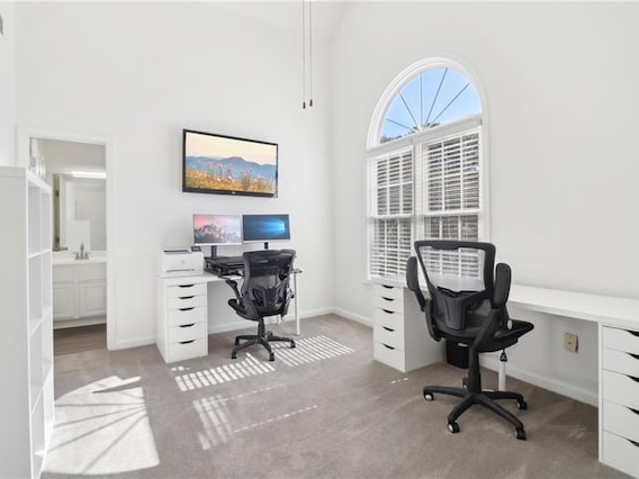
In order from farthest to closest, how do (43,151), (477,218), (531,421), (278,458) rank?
(43,151), (477,218), (531,421), (278,458)

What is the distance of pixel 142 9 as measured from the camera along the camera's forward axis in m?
3.43

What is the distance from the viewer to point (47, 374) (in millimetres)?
1916

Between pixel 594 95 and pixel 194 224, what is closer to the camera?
pixel 594 95

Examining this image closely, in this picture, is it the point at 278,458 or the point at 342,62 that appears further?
the point at 342,62

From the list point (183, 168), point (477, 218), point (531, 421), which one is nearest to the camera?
point (531, 421)

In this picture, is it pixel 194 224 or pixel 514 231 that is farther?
pixel 194 224

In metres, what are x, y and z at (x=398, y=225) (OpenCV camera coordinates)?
(0.90, -0.16, 3.86)

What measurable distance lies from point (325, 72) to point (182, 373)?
4197mm

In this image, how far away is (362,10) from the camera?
417 centimetres

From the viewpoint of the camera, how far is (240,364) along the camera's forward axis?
2.97m

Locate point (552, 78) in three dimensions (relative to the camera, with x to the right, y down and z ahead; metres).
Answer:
(1.68, -1.16, 2.46)

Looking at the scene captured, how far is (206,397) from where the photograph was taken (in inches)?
93.8

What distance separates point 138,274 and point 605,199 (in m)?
4.00

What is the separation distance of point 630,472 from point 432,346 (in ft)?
4.72

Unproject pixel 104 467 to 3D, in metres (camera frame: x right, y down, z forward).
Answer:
(-1.09, 1.15, 1.66)

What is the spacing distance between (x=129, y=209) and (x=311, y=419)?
2702 mm

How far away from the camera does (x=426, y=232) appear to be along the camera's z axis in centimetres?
348

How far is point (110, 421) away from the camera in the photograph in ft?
6.81

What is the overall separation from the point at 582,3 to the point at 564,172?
111 cm

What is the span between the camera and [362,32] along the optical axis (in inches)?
165

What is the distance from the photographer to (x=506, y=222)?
109 inches

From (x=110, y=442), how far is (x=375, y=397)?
1.66m
